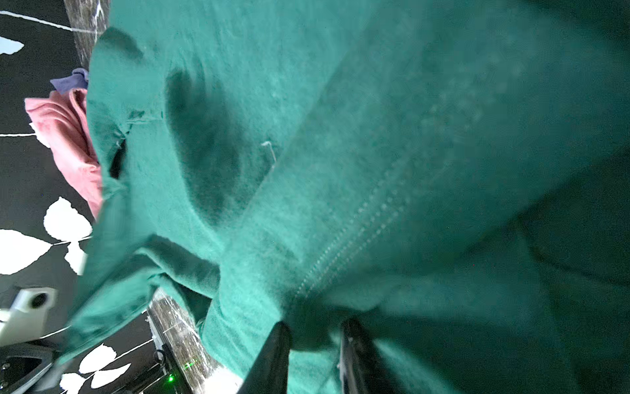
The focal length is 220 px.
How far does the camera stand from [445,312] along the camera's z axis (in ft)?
0.23

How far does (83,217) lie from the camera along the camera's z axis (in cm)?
57.2

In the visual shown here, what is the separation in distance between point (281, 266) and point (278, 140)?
0.05m

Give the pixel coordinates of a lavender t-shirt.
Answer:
[70, 82]

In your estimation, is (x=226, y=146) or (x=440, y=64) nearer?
(x=440, y=64)

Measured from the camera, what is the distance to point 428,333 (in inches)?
2.93

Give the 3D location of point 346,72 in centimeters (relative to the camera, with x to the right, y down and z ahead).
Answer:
(0.8, -3.2, 6.1)

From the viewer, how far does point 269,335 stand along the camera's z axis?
0.267 feet

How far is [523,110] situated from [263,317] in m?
0.12

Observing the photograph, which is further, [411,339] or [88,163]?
[88,163]

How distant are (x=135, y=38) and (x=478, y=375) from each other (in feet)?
0.86

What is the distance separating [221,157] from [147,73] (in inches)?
4.49

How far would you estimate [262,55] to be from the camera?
3.40 inches

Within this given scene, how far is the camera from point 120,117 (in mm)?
254

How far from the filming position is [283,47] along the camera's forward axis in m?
0.08

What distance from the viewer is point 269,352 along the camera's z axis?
73mm

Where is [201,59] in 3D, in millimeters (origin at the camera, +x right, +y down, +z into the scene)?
(-58, -66, 114)

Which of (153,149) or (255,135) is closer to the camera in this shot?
(255,135)
